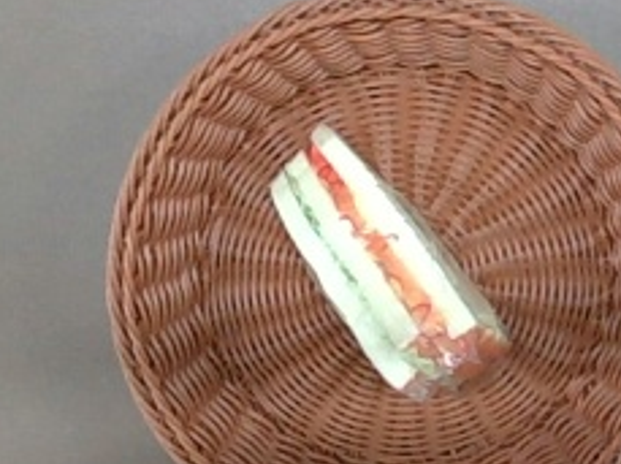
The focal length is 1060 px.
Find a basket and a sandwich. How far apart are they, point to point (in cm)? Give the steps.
Basket: at (212, 397), depth ≈ 56.0 cm
Sandwich: at (383, 269), depth ≈ 47.6 cm
Offset across the image ≈ 11.6 cm
Depth offset = 56.0 - 47.6 = 8.4 cm
Total distance = sqrt(offset across the image^2 + depth offset^2) = sqrt(11.6^2 + 8.4^2) = 14.3 cm
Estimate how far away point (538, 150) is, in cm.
55.1
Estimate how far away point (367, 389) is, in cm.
57.3
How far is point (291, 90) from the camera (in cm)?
54.3
